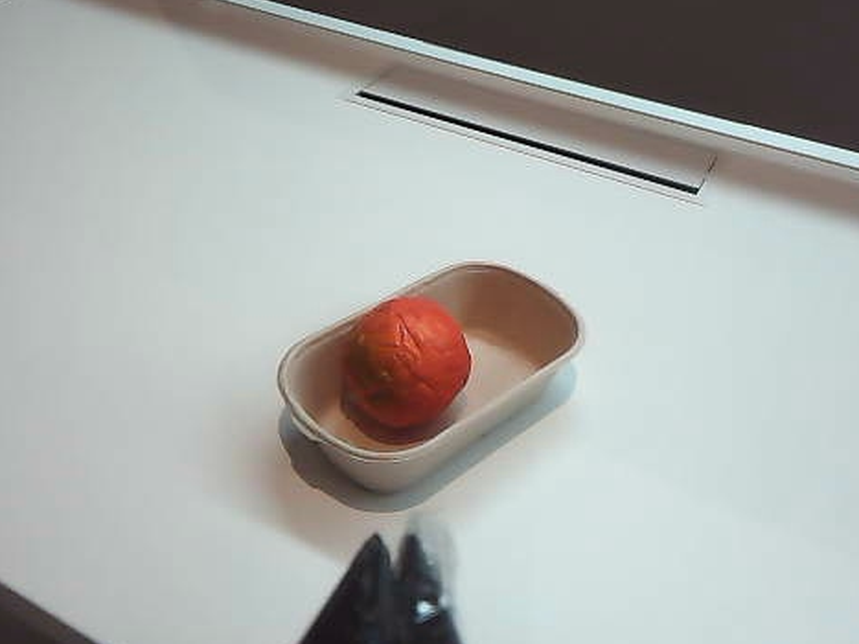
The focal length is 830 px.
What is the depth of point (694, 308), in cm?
62.6
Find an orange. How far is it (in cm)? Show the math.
Pixel: (407, 363)
Edge pixels: (343, 369), (471, 369)
Size in pixels = 471 - 343 = 128 px
Real size ~ 7.4 cm
Depth = focal length * real size / size in pixels = 830 * 7.4 / 128 = 48.0 cm
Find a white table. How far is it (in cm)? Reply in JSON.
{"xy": [102, 249], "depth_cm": 63.2}
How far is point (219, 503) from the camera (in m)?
0.45
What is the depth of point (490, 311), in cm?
57.3
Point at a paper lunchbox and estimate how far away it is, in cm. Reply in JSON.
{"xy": [526, 304], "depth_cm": 56.0}
